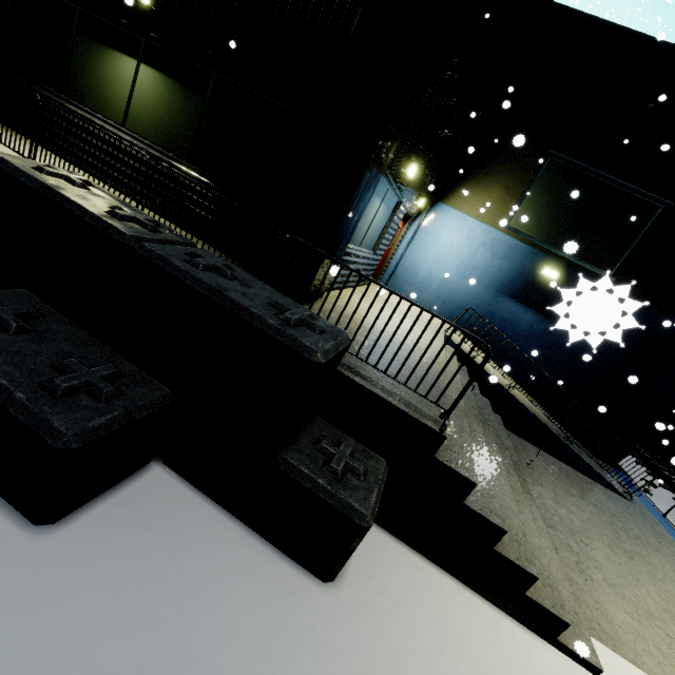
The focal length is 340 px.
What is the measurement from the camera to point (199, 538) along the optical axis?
9.18 feet

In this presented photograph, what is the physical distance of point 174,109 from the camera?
566 centimetres

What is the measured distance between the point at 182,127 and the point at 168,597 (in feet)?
21.2

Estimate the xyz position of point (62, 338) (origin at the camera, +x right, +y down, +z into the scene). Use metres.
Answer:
(-2.38, 0.00, 2.93)

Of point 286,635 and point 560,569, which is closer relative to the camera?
point 286,635

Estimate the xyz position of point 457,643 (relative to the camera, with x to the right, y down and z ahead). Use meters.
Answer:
(1.07, 2.74, 3.02)

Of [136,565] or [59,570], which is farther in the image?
[136,565]

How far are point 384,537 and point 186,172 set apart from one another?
20.2 ft

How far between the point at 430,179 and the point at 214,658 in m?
11.8

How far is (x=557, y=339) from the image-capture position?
11.8 meters

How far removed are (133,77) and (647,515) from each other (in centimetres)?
1479

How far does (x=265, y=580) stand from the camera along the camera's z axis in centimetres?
274

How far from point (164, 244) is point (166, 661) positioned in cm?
323

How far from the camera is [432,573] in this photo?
11.8 feet

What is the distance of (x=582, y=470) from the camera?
912 cm

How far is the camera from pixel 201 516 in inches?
117

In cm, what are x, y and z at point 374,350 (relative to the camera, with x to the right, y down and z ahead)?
(54, 19, 489)

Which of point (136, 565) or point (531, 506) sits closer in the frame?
point (136, 565)

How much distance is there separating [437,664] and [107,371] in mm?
3618

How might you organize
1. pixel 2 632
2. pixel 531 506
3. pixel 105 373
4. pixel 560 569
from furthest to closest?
pixel 531 506, pixel 560 569, pixel 105 373, pixel 2 632

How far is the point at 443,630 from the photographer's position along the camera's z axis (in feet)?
10.1

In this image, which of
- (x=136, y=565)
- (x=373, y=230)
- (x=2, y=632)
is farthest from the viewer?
(x=373, y=230)

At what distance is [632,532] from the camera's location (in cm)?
729
